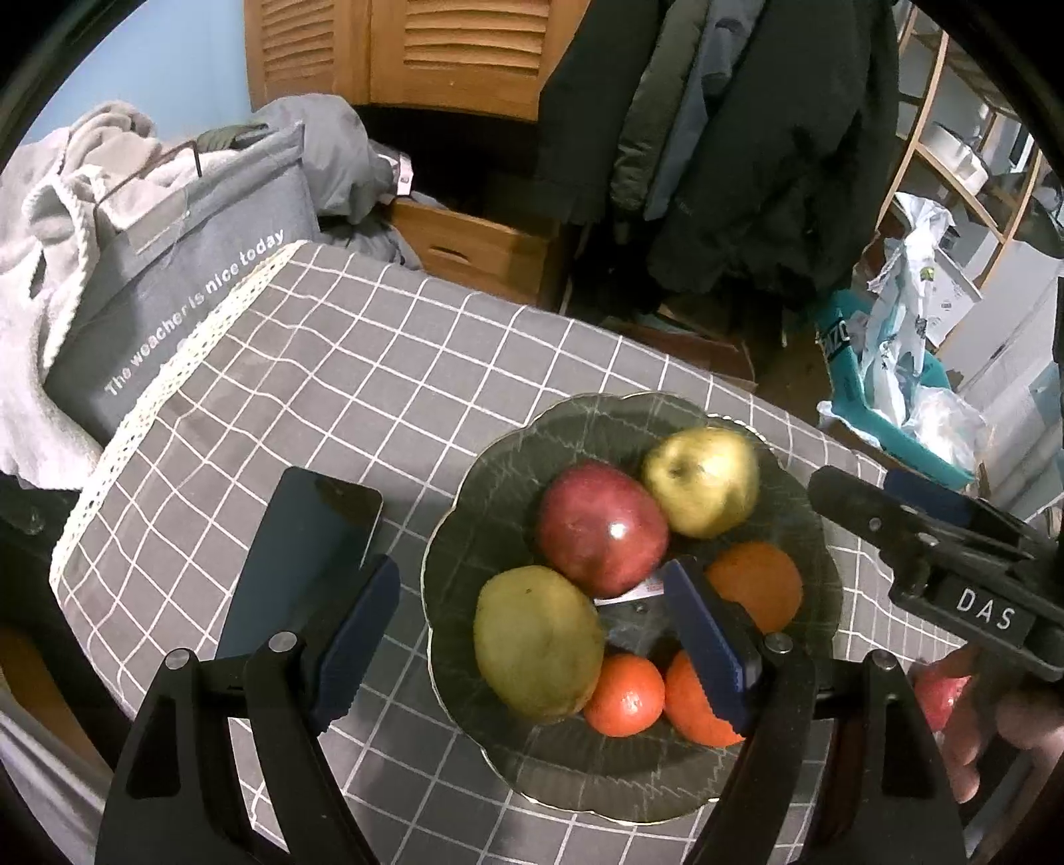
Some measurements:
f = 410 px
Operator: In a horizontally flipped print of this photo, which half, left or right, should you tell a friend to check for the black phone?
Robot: right
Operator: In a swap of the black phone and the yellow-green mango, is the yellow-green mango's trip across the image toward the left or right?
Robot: left
